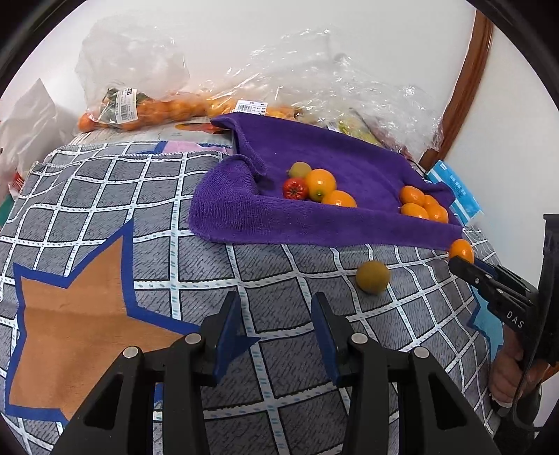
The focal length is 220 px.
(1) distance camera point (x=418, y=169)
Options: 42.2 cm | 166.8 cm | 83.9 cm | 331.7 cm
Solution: 42.2 cm
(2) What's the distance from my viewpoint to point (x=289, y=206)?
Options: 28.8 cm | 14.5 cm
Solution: 14.5 cm
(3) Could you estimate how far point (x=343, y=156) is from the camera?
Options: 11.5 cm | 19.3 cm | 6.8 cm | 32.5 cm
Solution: 32.5 cm
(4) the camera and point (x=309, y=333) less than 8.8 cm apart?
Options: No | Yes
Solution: No
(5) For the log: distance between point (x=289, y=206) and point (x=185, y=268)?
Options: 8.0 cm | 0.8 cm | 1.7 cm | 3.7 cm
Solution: 8.0 cm
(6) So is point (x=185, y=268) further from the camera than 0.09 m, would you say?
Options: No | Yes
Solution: Yes
